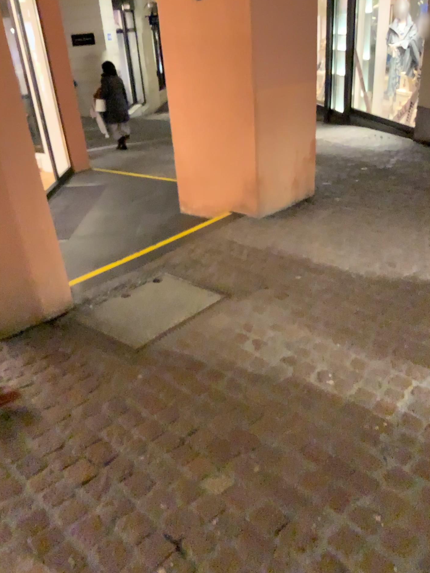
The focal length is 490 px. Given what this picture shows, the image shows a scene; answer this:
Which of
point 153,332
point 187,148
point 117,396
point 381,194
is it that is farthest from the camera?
point 381,194

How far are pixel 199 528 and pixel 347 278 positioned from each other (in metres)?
2.00

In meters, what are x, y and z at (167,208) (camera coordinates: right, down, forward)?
(-0.49, -0.81, 4.98)

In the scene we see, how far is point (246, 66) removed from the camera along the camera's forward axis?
12.1ft

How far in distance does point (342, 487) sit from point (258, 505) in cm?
30

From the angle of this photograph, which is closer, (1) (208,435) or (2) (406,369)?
(1) (208,435)

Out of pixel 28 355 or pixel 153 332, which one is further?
pixel 153 332

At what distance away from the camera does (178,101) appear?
4293 mm

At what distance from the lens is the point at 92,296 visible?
299cm

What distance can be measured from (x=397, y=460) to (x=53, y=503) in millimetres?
1193

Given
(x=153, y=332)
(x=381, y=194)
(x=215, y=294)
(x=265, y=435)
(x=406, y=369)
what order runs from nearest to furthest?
1. (x=265, y=435)
2. (x=406, y=369)
3. (x=153, y=332)
4. (x=215, y=294)
5. (x=381, y=194)

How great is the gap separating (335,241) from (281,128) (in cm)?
115

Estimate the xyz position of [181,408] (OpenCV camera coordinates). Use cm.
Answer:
(-14, 51, 204)

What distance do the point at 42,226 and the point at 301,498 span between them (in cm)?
184

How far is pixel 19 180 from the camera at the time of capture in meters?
2.42

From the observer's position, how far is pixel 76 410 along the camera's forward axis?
6.65ft

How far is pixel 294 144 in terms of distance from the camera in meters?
4.39

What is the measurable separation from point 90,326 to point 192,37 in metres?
2.59

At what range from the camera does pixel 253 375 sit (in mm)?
2232

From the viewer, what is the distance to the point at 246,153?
401cm

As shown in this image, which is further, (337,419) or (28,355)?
(28,355)

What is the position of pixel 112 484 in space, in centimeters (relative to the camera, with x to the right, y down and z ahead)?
(-35, 68, 167)

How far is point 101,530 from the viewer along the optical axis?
4.97ft
